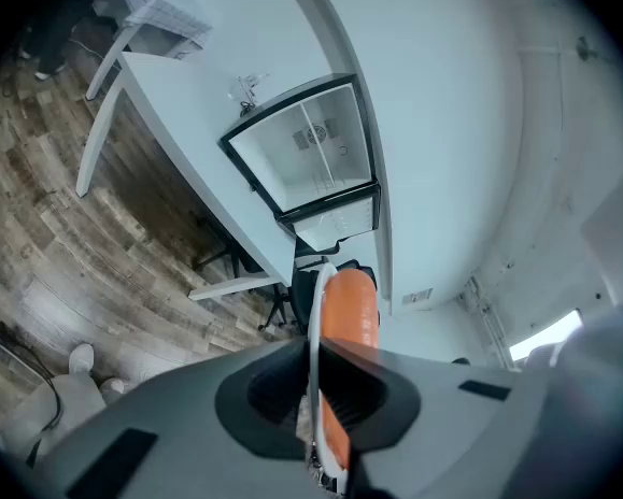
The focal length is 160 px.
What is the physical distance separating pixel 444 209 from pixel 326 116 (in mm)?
1534

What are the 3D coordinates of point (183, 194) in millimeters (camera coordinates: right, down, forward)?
(-971, -433, 1020)

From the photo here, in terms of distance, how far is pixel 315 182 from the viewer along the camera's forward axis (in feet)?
2.524

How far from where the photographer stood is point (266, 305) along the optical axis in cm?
165.3

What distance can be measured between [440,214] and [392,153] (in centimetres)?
88.2

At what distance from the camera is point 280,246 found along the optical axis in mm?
738

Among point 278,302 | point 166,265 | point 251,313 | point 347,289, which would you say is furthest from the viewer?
point 278,302

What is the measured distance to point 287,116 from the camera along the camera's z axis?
22.84 inches

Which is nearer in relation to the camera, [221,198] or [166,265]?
[221,198]

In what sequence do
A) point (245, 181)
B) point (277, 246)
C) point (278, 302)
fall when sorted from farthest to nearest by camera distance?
1. point (278, 302)
2. point (277, 246)
3. point (245, 181)

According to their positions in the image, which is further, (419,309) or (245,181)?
(419,309)

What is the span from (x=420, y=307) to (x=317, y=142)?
142.44 inches

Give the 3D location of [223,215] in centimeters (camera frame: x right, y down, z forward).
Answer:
(-27.6, -10.9, 46.9)

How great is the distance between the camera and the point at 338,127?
2.087ft

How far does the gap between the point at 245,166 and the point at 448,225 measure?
6.653 ft

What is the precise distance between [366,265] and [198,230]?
6.207ft

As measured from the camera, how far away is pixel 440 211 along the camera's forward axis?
141.3 centimetres

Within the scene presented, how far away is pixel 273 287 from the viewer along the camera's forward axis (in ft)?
5.868

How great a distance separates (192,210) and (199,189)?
2.982 ft

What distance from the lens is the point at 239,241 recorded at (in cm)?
54.6

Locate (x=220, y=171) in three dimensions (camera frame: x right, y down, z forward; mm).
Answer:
(-294, -256, 460)

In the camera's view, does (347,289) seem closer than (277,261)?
Yes

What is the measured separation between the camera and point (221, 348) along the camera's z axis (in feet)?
3.279
